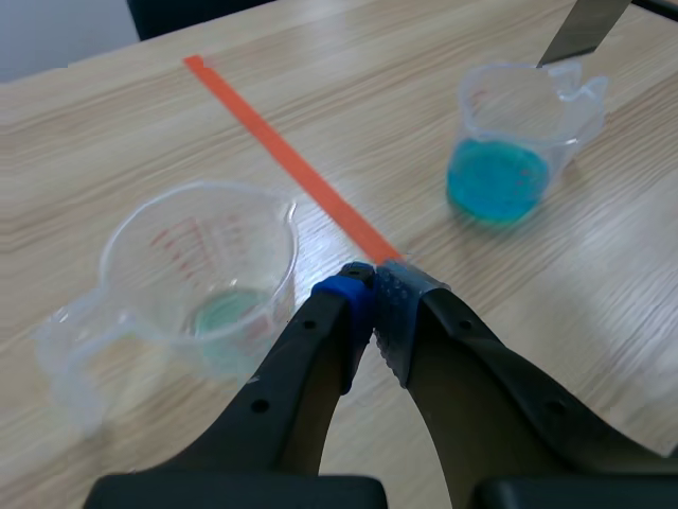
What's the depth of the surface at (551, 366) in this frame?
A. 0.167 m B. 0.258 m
B
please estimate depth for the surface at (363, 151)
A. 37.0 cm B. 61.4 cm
A
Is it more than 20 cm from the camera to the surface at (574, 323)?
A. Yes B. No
A
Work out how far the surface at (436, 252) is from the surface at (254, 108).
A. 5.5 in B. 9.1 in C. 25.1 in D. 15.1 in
B
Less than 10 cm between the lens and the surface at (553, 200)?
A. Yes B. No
B
